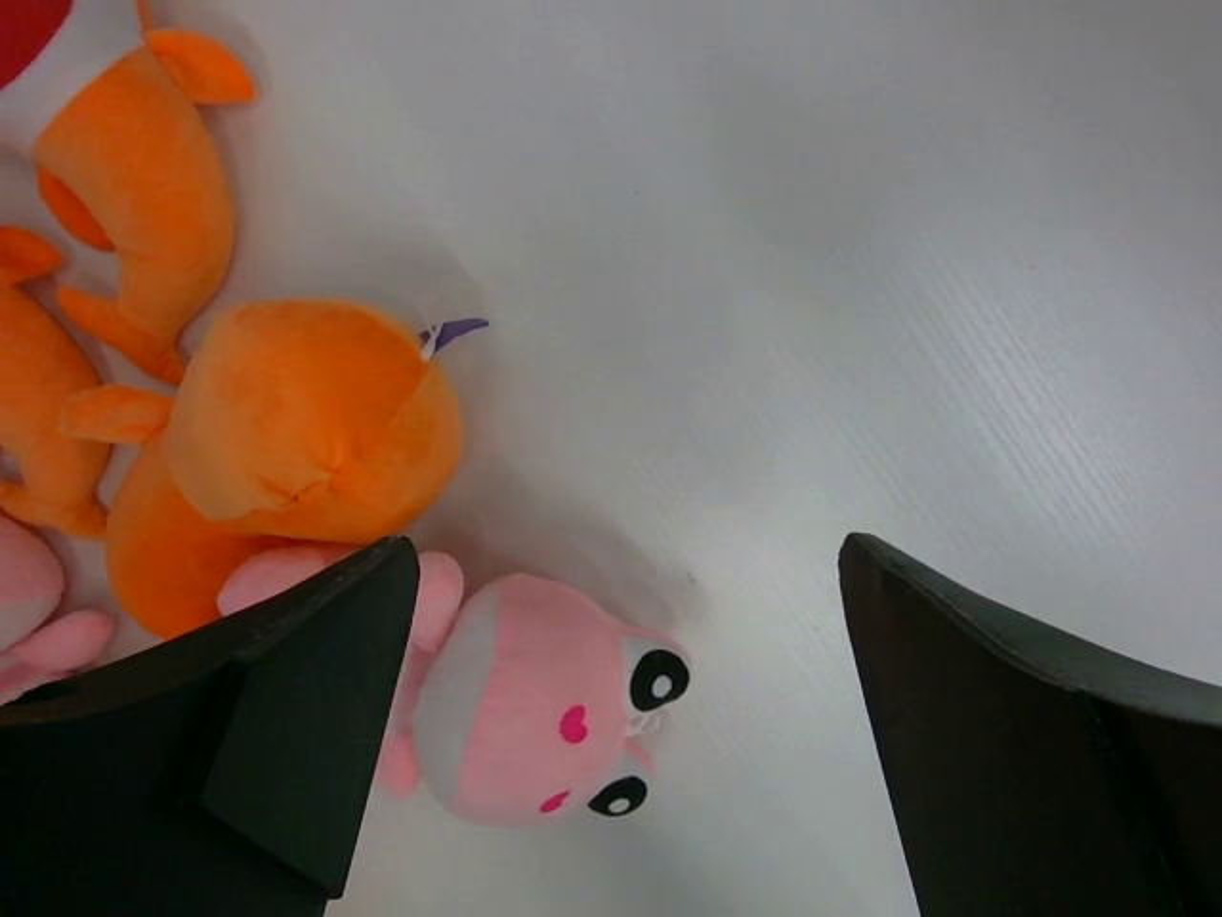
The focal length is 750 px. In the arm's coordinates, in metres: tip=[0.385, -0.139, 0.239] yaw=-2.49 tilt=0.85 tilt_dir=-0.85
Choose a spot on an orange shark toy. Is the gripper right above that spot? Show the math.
Orange shark toy: pixel (312, 428)
Where the gripper would land: (665, 488)
Offset right in the image ~ -0.129 m
Offset up in the image ~ 0.028 m
Image right, in the arm's axes = (cos(yaw), sin(yaw)) = (cos(-2.49), sin(-2.49)) = (-0.795, -0.606)
Image up, in the arm's axes = (-sin(yaw), cos(yaw)) = (0.606, -0.795)
Move = offset right * image right + offset up * image up = -0.129 * (-0.795, -0.606) + 0.028 * (0.606, -0.795) = (0.120, 0.056) m
New position = tip + move = (0.385, -0.139) + (0.120, 0.056) = (0.505, -0.083) m
Length of the move = sqrt(0.120**2 + 0.056**2) = 0.132 m
Lined up (within 0.02 m)? 0.132 >= 0.02, so no
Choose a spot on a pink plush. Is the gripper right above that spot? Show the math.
Pink plush: pixel (527, 696)
Where the gripper would land: (665, 488)
Offset right in the image ~ -0.053 m
Offset up in the image ~ -0.079 m
Image right, in the arm's axes = (cos(yaw), sin(yaw)) = (cos(-2.49), sin(-2.49)) = (-0.795, -0.606)
Image up, in the arm's axes = (-sin(yaw), cos(yaw)) = (0.606, -0.795)
Move = offset right * image right + offset up * image up = -0.053 * (-0.795, -0.606) + (-0.079) * (0.606, -0.795) = (-0.006, 0.095) m
New position = tip + move = (0.385, -0.139) + (-0.006, 0.095) = (0.379, -0.044) m
Length of the move = sqrt((-0.006)**2 + 0.095**2) = 0.095 m
Lined up (within 0.02 m)? 0.095 >= 0.02, so no
